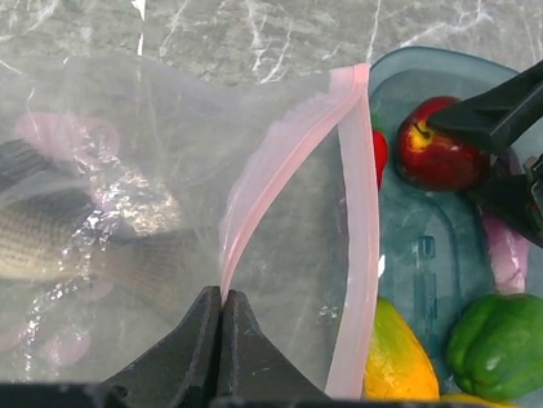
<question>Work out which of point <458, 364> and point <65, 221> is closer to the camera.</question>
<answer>Point <65, 221></answer>
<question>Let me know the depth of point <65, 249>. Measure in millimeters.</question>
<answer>310 millimeters</answer>
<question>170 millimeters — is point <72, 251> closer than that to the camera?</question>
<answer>No</answer>
